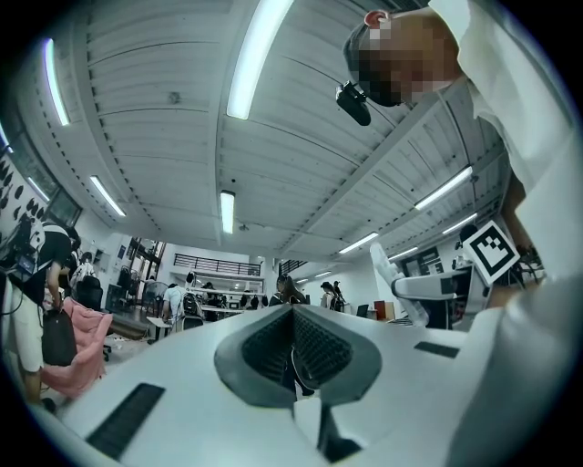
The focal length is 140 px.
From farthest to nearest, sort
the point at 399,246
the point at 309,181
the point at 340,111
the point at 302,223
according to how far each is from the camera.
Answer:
the point at 399,246
the point at 302,223
the point at 309,181
the point at 340,111

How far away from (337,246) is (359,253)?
110.8cm

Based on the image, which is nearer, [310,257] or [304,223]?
[304,223]

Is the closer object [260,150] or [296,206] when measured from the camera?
[260,150]

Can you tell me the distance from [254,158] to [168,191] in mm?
1802

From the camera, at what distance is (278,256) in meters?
4.389

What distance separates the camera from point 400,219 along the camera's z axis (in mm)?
2941

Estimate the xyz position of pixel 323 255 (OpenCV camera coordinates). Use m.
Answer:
(1.238, 0.765, 4.979)

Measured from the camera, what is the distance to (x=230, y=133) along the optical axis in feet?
4.367

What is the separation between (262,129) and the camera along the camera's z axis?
1335 mm

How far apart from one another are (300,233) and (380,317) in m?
4.235

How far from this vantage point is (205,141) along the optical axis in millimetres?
1359

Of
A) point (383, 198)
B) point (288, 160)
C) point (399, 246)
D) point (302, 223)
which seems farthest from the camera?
point (399, 246)

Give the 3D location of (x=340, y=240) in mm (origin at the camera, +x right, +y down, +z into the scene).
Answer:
(1440, 147, 3836)

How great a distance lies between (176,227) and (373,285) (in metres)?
6.510

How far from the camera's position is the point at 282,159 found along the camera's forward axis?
1.702m

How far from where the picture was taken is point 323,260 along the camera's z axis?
16.064ft

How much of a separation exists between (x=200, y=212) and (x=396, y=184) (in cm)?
387.3

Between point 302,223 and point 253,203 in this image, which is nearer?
point 253,203

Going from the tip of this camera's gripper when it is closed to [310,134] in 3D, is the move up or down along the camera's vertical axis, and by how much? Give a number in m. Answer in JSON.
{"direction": "up", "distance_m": 1.248}

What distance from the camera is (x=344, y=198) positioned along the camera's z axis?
213.5 centimetres

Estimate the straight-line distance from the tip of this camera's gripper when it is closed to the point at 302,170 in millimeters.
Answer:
2030

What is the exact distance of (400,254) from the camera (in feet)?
14.455

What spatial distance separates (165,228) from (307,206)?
154.07 inches

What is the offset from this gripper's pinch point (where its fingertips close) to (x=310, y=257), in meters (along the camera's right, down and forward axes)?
(0.685, 0.737, 4.651)

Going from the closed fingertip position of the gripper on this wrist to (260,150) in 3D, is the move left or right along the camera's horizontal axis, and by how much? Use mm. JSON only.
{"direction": "left", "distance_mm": 397}

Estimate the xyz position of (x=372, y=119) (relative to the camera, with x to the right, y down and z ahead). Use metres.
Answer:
(0.937, -1.337, 1.157)
